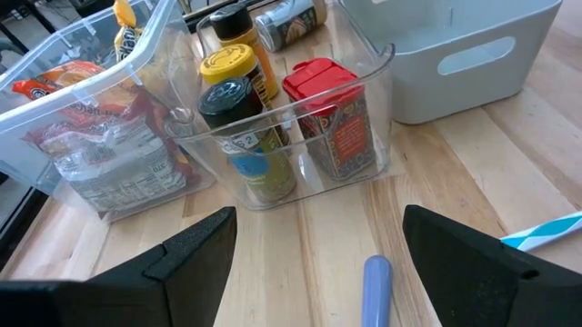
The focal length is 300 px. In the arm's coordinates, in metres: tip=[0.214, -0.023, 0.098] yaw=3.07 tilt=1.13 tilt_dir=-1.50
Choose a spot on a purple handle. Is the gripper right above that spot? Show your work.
Purple handle: at (377, 286)
Where the gripper would land: (361, 309)
Error right in the picture: about 0.013 m
Error up in the picture: about 0.012 m
Picture right, in the arm's axes = (cos(yaw), sin(yaw)) = (cos(3.07), sin(3.07)) = (-0.997, 0.072)
Picture up, in the arm's axes = (-sin(yaw), cos(yaw)) = (-0.072, -0.997)
Move = error right * picture right + error up * picture up = 0.013 * (-0.997, 0.072) + 0.012 * (-0.072, -0.997) = (-0.014, -0.011) m
Target = tip + move = (0.214, -0.023) + (-0.014, -0.011) = (0.200, -0.034) m
Distance to move = sqrt((-0.014)^2 + (-0.011)^2) = 0.018 m
Lined up (within 0.02 m)? 0.018 < 0.02, so yes
